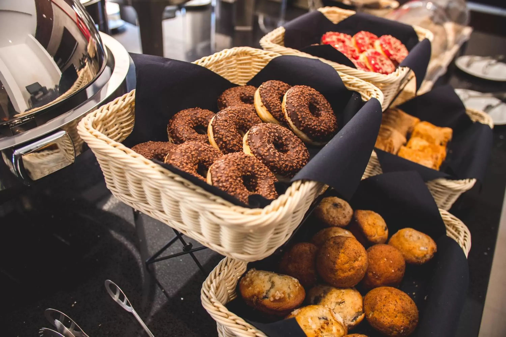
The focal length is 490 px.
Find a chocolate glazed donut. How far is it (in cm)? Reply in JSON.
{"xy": [242, 177], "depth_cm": 60.4}
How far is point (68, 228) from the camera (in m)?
0.799
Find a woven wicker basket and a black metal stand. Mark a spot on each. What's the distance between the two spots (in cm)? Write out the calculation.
Woven wicker basket: pixel (188, 196), depth: about 52.7 cm
Black metal stand: pixel (172, 241), depth: about 77.2 cm
Gap across the image: about 10.2 cm
Depth gap = 77.2 - 52.7 = 24.5 cm
Straight-line distance = sqrt(gap across the image^2 + depth gap^2) = sqrt(10.2^2 + 24.5^2) = 26.5 cm
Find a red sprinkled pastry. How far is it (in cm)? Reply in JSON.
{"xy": [377, 61], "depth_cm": 88.2}
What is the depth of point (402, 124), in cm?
100.5
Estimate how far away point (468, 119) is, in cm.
101.5
